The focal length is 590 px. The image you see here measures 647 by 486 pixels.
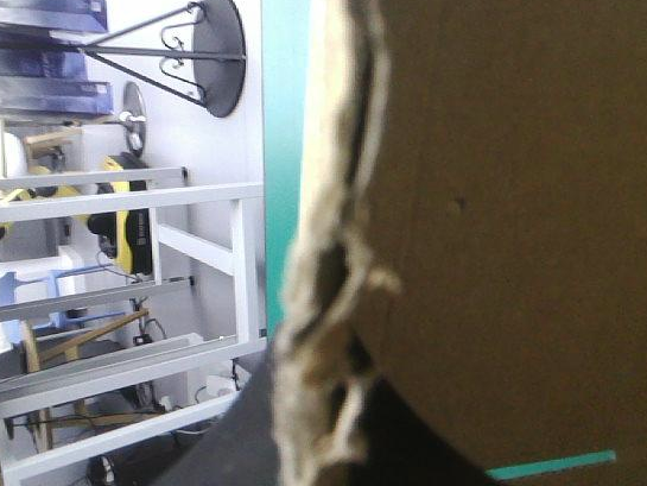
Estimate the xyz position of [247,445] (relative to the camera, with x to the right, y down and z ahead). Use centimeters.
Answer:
(-1.0, 2.5, 7.6)

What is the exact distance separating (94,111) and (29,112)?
0.697 ft

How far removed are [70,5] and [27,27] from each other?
15.8 centimetres

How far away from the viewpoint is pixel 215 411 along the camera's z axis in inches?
89.08

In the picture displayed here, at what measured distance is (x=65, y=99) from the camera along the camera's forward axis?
80.46 inches

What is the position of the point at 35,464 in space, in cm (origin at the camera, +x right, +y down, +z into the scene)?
(-86.3, 65.9, 179.5)

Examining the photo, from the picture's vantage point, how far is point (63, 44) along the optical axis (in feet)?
6.609

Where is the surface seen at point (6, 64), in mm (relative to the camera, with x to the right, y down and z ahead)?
(-1085, -611, 1972)

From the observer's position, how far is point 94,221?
3628mm

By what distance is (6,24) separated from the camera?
6.101ft

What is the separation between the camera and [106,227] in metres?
3.647

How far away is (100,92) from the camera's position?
2094 mm

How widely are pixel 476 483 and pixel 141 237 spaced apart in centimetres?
342.4

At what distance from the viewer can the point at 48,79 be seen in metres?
2.025

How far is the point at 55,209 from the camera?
5.617 feet
